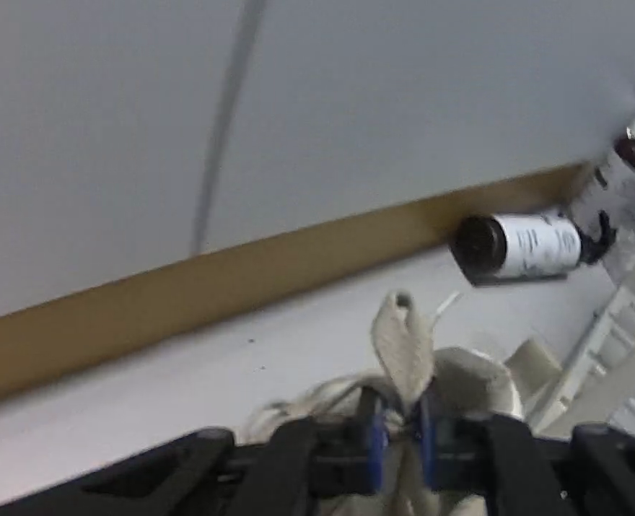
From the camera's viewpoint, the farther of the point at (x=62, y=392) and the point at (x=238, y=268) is the point at (x=238, y=268).
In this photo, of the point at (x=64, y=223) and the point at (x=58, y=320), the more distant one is the point at (x=58, y=320).
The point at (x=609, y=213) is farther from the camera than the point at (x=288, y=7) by 12.0 inches.
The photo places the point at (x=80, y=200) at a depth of 8.3 inches.
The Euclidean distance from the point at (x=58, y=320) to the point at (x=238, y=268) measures 4.5 inches.
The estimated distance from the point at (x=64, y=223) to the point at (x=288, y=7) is 5.1 inches.
